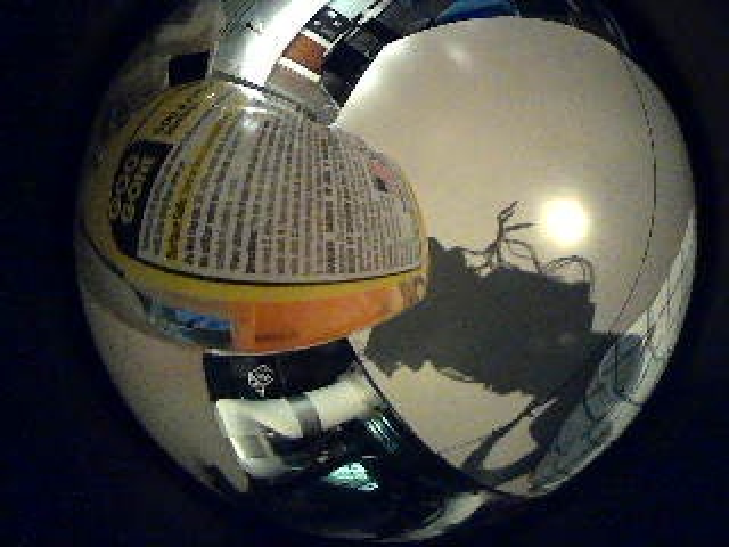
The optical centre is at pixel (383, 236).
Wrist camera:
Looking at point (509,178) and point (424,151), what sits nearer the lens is point (509,178).
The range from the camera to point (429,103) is 30.5 centimeters.
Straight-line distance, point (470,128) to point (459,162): 6.6 centimeters.
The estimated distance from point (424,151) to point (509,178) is 15.8 centimeters.
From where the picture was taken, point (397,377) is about 21.3 centimeters away.
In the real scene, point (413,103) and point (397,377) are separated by 54.5 centimeters, point to point.
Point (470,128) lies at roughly 23.0 centimeters from the camera.
